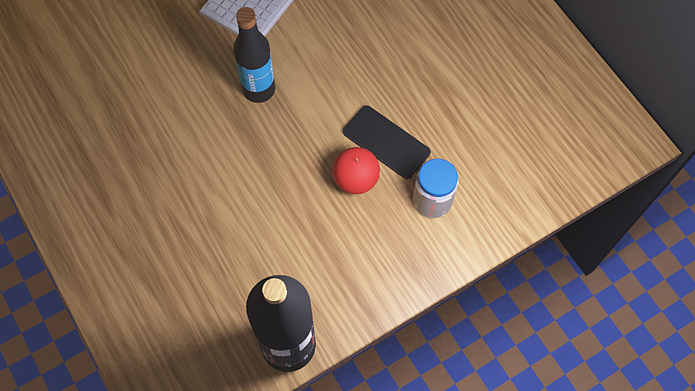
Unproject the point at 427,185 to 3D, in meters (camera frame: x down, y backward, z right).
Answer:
(-0.017, -1.398, 0.128)

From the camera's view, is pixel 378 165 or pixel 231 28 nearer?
pixel 378 165

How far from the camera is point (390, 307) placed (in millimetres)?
1429

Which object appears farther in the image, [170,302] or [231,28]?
[231,28]

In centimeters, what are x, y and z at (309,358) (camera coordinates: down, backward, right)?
(25.7, -138.2, -5.9)

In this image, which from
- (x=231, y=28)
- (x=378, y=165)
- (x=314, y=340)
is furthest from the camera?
(x=231, y=28)

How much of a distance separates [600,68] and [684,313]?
2.803 feet

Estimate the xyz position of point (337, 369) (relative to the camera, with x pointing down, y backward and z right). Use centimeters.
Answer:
(41.9, -211.0, -2.5)

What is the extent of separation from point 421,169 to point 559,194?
0.27 meters

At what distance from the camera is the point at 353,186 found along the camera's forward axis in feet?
4.77

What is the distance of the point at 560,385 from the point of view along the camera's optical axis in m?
2.10

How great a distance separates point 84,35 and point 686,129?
43.03 inches

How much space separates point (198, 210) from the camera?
149.2cm

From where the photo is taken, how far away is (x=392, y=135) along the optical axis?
1.54 metres

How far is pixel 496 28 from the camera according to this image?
163.5 centimetres

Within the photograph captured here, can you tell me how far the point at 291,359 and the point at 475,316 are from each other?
3.100 feet

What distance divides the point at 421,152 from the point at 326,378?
792 millimetres

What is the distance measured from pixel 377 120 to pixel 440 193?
0.23 m

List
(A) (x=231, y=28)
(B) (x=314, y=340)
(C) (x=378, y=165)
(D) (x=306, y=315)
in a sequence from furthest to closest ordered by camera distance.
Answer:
(A) (x=231, y=28) → (C) (x=378, y=165) → (B) (x=314, y=340) → (D) (x=306, y=315)

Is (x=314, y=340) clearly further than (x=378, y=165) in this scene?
No

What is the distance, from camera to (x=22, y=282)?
2.19 meters

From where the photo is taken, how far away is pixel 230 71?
159.7 centimetres

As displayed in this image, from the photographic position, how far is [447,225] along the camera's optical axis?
148.4cm
